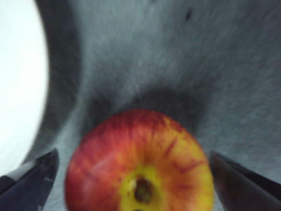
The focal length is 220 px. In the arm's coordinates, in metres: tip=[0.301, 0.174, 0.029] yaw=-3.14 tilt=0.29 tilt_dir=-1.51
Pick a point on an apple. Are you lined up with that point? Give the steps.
Apple: at (140, 173)
Going straight down, the gripper lands at: (134, 156)
Error right in the picture ~ 0.003 m
Error up in the picture ~ 0.005 m (as if seen from straight overhead; perspective puts the point's pixel below the landing spot)
Picture right, in the arm's axes = (cos(yaw), sin(yaw)) = (cos(-3.14), sin(-3.14)) = (-1.000, -0.002)
Picture up, in the arm's axes = (-sin(yaw), cos(yaw)) = (0.002, -1.000)
Move = error right * picture right + error up * picture up = 0.003 * (-1.000, -0.002) + 0.005 * (0.002, -1.000) = (-0.003, -0.005) m
Goal = tip + move = (0.301, 0.174) + (-0.003, -0.005) = (0.298, 0.169) m
Length of the move = sqrt((-0.003)**2 + (-0.005)**2) = 0.006 m
Lined up (within 0.02 m)? 0.006 < 0.02, so yes
